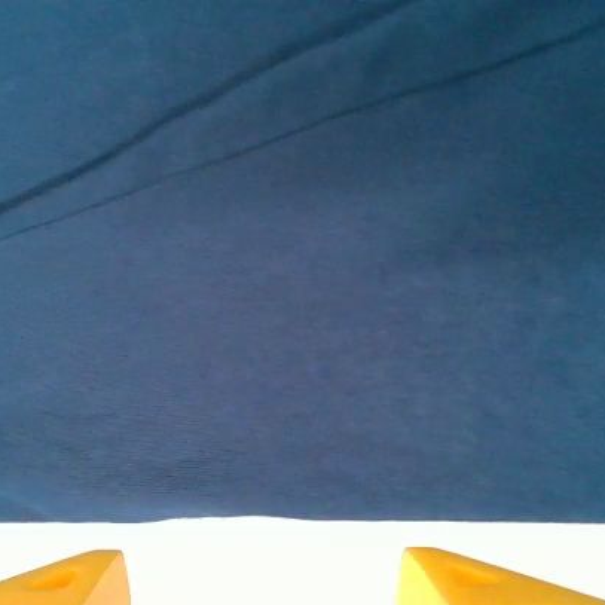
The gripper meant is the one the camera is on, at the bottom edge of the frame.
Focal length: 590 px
Centering the tool tip on the navy cloth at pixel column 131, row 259 calls for a sideways translation of 3.6 cm left.
In the pointing direction, the distance still to close between the jaws and the navy cloth is 9.5 cm.
Aiming the end effector at the navy cloth requires, in the camera image, a move up.
